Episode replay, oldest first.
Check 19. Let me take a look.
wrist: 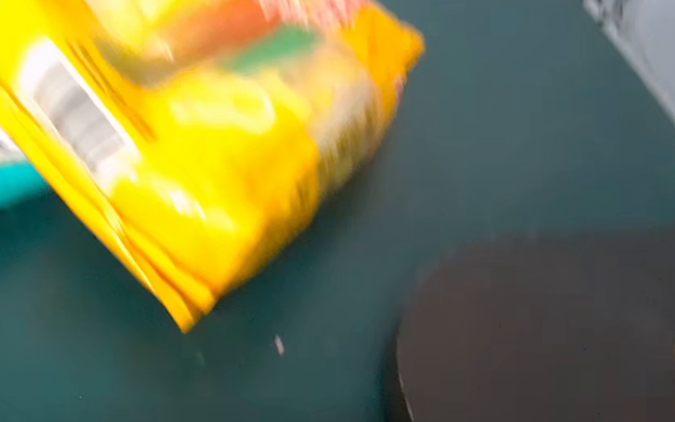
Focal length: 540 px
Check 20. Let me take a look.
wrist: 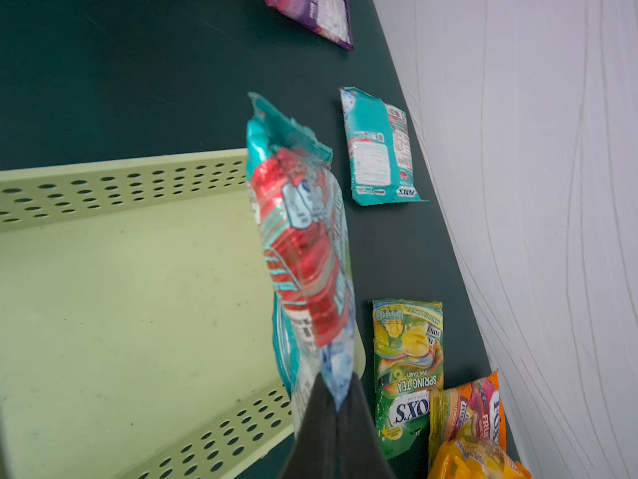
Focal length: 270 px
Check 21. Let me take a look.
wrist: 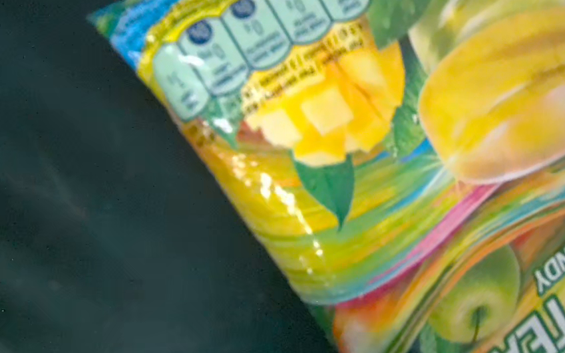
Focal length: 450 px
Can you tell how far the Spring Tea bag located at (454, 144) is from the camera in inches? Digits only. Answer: 3.4
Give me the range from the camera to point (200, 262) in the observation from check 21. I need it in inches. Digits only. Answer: 4.3
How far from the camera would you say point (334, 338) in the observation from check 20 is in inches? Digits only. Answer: 2.9
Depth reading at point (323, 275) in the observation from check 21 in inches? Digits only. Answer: 3.4
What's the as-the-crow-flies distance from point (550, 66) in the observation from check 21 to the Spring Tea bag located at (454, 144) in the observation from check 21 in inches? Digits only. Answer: 1.1
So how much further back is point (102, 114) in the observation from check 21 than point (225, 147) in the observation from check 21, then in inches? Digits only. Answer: 0.9
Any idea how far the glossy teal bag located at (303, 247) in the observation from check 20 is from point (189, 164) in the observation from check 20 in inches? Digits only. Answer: 7.2
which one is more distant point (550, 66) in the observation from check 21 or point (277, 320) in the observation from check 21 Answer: point (277, 320) in the observation from check 21
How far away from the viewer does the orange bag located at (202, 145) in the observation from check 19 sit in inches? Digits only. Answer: 7.3
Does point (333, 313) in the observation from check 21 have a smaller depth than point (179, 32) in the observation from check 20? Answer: yes
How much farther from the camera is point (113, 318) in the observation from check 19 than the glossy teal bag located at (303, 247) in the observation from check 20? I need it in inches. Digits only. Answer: 5.1
